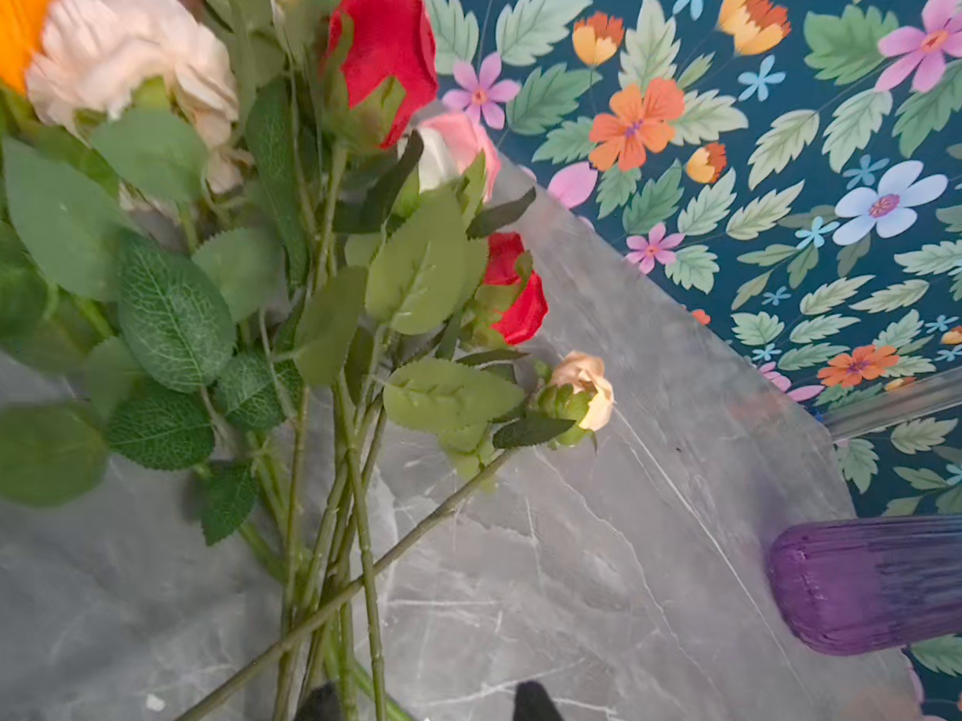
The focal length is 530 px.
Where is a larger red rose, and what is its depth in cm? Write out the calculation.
Pixel: (390, 51)
Endpoints: (342, 77), (434, 37)
Size in pixels = sqrt((434 - 342)^2 + (77 - 37)^2) = 100 px
Real size: about 4.0 cm
Depth = focal length * real size / size in pixels = 530 * 4.0 / 100 = 21.2 cm
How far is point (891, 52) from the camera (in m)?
0.400
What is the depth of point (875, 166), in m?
0.477
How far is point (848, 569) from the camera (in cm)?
43.2
